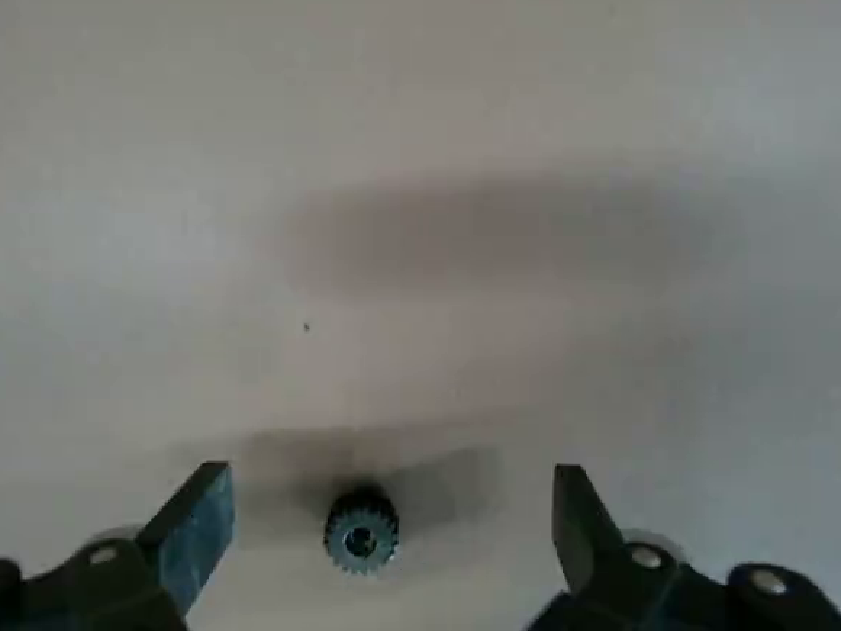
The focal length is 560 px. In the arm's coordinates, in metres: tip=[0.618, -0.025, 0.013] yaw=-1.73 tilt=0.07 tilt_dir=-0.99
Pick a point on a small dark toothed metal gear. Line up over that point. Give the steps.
Small dark toothed metal gear: pixel (360, 535)
Going straight down, the gripper lands at: (396, 454)
Error right in the picture ≈ -0.011 m
Error up in the picture ≈ -0.022 m
Picture right, in the arm's axes = (cos(yaw), sin(yaw)) = (cos(-1.73), sin(-1.73)) = (-0.159, -0.987)
Picture up, in the arm's axes = (-sin(yaw), cos(yaw)) = (0.987, -0.159)
Move = error right × picture right + error up × picture up = -0.011 × (-0.159, -0.987) + (-0.022) × (0.987, -0.159) = (-0.020, 0.014) m
Target = tip + move = (0.618, -0.025) + (-0.020, 0.014) = (0.598, -0.011) m
Distance to move = √((-0.020)² + 0.014²) = 0.024 m
Lined up to begin with (within 0.02 m)? 0.024 ≥ 0.02, so no
